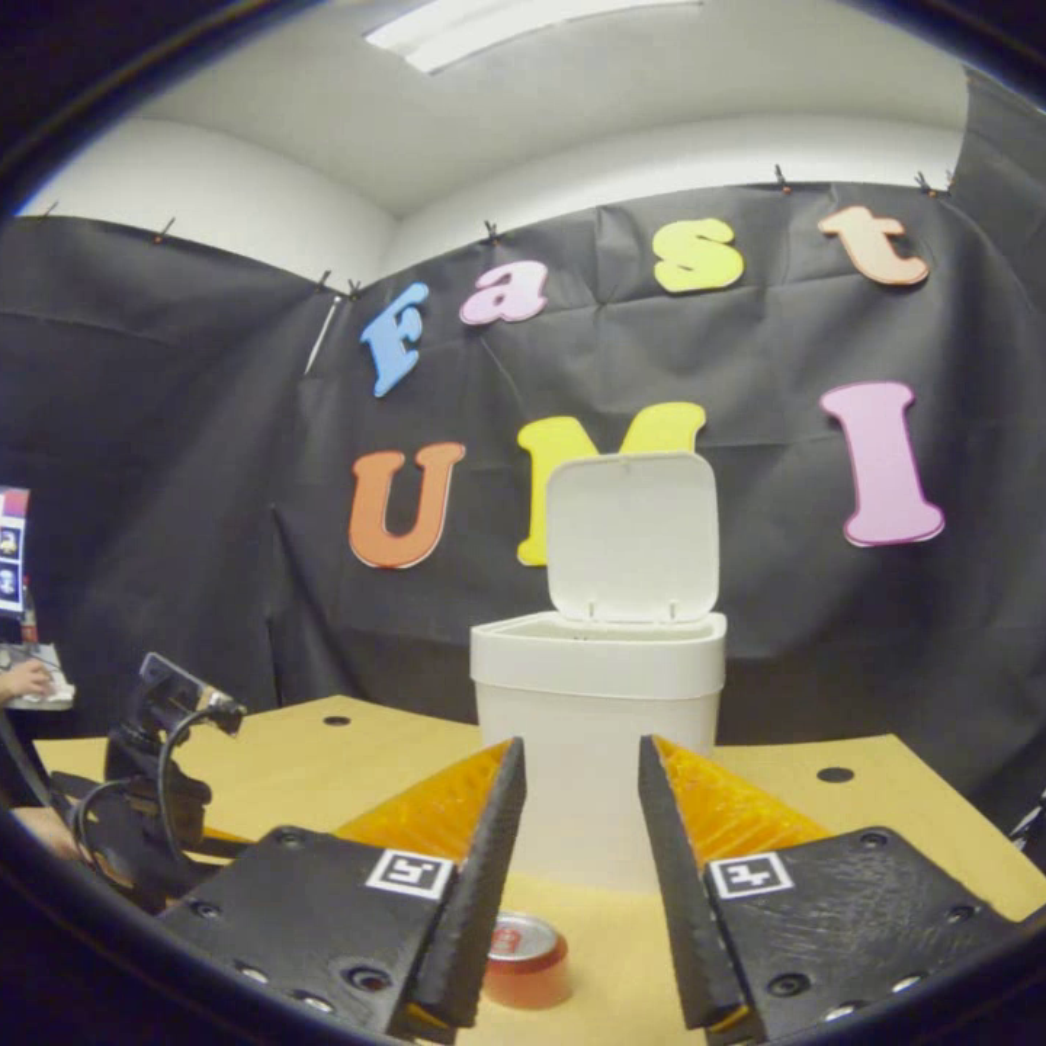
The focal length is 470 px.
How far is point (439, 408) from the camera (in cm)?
96.6
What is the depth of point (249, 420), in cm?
97.5
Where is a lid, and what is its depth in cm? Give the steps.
Position in the image: (632, 510)
Edges: (546, 537), (718, 537)
Span in pixels = 718 - 546 = 172 px
Physical span ≈ 19.2 cm
Distance = focal length · physical span / span in pixels = 470 · 19.2 / 172 = 52.5 cm
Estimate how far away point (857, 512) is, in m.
0.615
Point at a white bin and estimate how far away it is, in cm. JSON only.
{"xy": [600, 673], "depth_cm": 31.1}
